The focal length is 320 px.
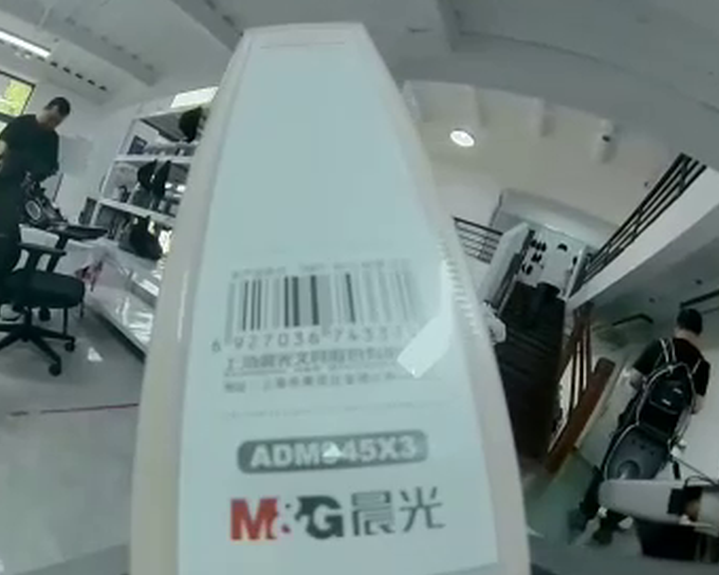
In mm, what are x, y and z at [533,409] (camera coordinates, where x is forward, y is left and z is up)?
(3746, -2312, -1460)

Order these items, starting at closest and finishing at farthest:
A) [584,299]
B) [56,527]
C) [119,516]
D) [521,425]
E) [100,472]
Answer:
[56,527] < [119,516] < [100,472] < [521,425] < [584,299]

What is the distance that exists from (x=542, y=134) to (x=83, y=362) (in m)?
9.355

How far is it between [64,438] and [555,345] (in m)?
6.473

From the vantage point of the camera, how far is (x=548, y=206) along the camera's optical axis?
23.867 ft

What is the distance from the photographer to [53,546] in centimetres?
44.9

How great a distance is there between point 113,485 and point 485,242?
8122 mm

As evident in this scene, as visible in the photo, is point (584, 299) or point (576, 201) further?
point (576, 201)

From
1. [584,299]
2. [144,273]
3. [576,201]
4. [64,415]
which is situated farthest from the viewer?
[576,201]

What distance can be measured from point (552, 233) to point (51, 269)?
30.242ft

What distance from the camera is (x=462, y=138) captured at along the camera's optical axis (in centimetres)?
699.3

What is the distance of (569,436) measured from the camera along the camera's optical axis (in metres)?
2.729

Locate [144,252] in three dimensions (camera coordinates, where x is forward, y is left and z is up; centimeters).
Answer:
(200.0, 148.0, 31.3)

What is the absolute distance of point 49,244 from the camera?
58.85 inches

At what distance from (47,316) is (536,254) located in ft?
30.018

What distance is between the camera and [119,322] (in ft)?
6.494

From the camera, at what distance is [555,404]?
3.740m

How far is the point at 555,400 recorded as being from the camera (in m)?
3.832

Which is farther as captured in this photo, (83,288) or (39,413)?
(83,288)

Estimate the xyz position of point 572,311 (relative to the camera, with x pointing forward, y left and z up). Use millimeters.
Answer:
(5652, -4020, -285)

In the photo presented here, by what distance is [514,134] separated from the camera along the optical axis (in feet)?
24.853

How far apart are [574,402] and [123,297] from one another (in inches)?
196.27

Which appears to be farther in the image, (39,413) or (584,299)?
(584,299)
